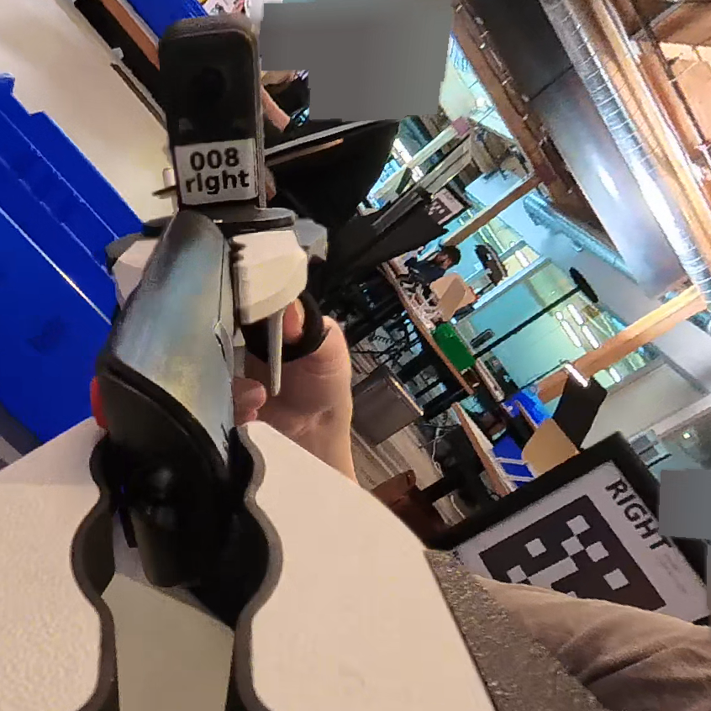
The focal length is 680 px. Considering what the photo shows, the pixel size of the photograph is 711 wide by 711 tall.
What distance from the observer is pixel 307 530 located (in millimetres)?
96

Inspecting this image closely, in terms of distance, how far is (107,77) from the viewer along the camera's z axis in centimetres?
148.3

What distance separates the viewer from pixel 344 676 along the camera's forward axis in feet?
0.24

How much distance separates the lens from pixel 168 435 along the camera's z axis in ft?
0.33
